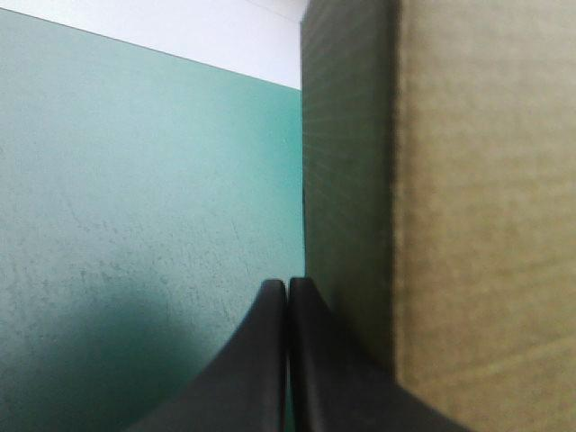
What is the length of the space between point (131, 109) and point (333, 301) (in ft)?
1.619

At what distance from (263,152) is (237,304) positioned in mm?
261

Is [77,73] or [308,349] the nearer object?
[308,349]

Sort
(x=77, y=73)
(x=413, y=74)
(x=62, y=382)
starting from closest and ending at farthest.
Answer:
(x=413, y=74) → (x=62, y=382) → (x=77, y=73)

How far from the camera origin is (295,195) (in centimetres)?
68.1

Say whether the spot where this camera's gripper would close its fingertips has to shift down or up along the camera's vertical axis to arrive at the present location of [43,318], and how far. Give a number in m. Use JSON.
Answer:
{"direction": "down", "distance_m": 0.069}

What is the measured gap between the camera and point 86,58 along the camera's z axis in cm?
53.4

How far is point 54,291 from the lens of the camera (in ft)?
1.241

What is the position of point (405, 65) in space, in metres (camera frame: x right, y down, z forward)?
(0.017, -0.018, 0.063)

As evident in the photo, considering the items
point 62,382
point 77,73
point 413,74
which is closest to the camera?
point 413,74

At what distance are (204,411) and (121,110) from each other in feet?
1.699

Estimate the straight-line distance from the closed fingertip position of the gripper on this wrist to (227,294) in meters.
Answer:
0.393

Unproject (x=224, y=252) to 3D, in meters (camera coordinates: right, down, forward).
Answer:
(-0.071, 0.070, 0.527)

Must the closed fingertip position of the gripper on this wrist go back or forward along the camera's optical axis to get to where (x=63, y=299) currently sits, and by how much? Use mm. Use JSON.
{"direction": "forward", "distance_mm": 260}

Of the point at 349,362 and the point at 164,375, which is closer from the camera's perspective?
the point at 349,362

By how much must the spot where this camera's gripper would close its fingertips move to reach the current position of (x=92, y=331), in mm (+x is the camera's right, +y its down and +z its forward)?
(-165, 86, 262)

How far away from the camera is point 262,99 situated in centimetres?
76.1

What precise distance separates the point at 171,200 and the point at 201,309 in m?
0.129

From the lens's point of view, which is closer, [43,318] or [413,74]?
[413,74]

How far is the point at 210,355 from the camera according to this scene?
1.464 feet

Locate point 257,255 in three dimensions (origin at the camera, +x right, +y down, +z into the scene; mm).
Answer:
(-34, 78, 561)

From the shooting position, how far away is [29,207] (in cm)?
39.8

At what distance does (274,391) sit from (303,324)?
0.89 inches

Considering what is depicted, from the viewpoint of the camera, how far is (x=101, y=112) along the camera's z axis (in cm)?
50.7

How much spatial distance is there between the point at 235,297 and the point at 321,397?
450mm

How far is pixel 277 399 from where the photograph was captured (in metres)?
0.069

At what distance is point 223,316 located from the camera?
0.480 m
